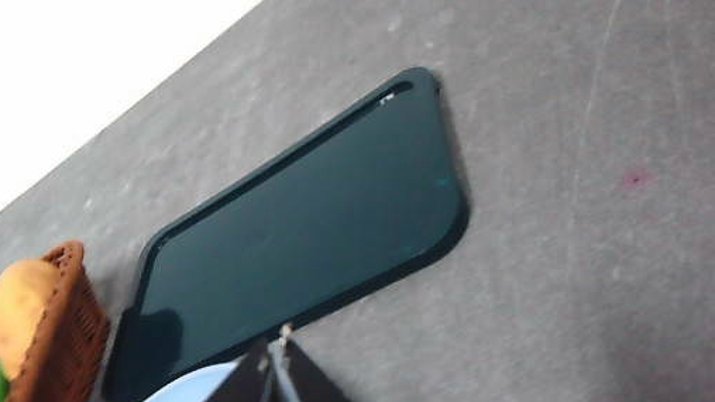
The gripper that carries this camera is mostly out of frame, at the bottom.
To grasp the yellow-brown potato at pixel (24,288), the jaws have to slide left.
In the pointing direction, the distance still to close between the jaws and the yellow-brown potato at pixel (24,288) is 0.290m.
